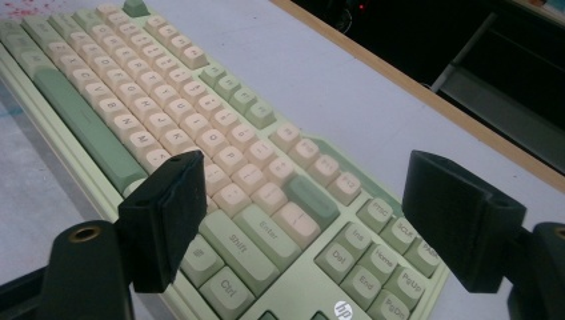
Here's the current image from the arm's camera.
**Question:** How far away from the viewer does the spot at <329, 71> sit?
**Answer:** The camera is 37.6 centimetres from the spot at <329, 71>.

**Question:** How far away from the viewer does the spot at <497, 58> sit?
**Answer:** The camera is 130.3 centimetres from the spot at <497, 58>.

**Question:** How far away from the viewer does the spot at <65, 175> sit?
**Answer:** The camera is 18.5 centimetres from the spot at <65, 175>.

